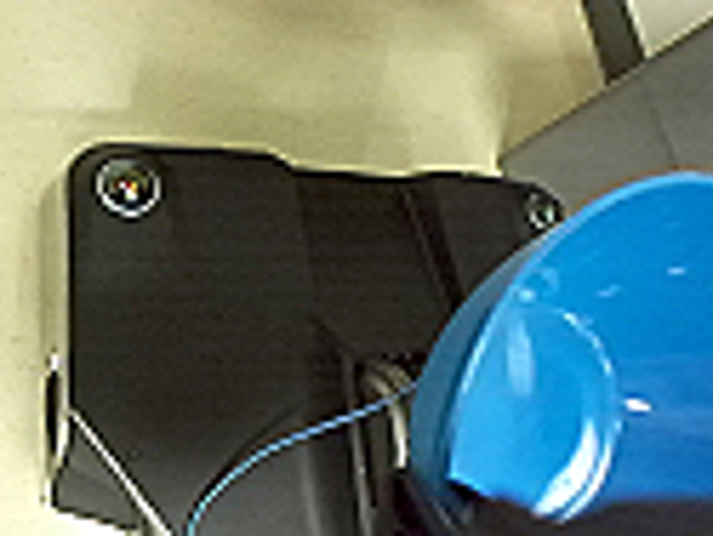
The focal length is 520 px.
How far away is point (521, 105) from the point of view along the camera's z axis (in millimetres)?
1250

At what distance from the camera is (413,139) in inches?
42.18

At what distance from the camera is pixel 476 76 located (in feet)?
3.93

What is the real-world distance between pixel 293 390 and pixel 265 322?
0.227 ft

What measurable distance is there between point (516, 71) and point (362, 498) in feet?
3.73

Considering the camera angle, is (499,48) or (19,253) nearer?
(19,253)

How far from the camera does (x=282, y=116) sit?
941mm

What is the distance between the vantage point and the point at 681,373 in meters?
0.20

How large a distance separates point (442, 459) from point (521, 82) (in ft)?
4.18

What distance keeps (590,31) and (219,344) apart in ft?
4.79

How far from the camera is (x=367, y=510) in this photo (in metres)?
0.42

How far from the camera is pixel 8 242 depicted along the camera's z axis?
26.79 inches

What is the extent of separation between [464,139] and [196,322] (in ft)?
2.76

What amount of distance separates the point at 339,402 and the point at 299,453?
0.06m

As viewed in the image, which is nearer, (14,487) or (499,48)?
(14,487)

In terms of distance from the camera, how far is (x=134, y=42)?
836mm

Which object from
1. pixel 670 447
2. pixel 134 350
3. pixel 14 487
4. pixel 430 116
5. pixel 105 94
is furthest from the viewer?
pixel 430 116

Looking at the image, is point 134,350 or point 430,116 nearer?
point 134,350

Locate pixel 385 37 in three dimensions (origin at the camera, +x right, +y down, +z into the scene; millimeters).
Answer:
(59, -485, 1088)

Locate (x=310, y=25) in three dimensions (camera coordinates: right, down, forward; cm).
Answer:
(-9.0, -47.5, 100.8)

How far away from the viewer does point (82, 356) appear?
42.0cm

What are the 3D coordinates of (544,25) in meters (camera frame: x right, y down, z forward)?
(0.485, -0.627, 1.360)

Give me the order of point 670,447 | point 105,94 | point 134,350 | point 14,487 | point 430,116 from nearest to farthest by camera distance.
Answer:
1. point 670,447
2. point 134,350
3. point 14,487
4. point 105,94
5. point 430,116
